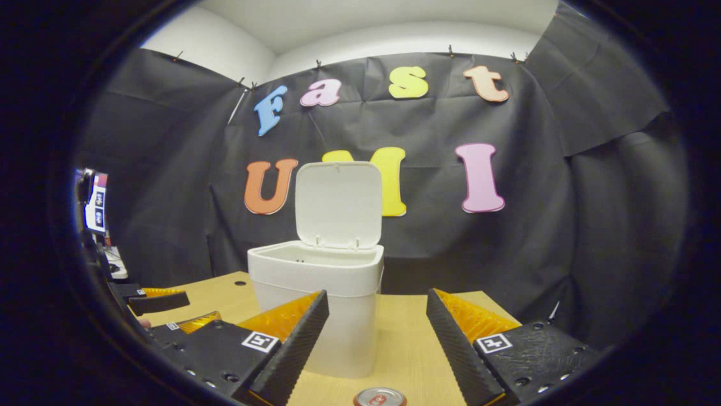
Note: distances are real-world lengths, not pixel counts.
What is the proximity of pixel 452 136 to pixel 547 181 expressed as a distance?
47.2 centimetres

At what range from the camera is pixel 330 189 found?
44.4cm

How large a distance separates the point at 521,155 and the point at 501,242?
0.413 m

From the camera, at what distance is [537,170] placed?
591 mm

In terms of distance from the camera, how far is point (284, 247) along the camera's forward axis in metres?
0.382

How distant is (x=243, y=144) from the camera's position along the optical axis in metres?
1.052

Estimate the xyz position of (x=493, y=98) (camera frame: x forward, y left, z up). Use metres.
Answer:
(0.664, -0.582, 0.543)

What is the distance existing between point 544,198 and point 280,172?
1.199 meters

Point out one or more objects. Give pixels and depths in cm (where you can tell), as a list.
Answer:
- pop can (380, 400)
- counter (411, 345): 38.7 cm
- garbage bin (345, 318): 24.1 cm

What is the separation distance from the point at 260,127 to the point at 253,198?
49.3cm

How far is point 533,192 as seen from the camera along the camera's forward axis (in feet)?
1.956

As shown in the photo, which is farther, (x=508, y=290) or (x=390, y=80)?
(x=390, y=80)

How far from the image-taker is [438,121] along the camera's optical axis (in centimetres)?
77.1

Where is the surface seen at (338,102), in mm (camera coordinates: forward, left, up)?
(926, 124, 576)

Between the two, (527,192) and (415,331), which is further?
(527,192)

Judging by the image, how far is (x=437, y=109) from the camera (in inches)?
30.66

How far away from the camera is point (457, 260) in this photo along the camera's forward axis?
68.9cm
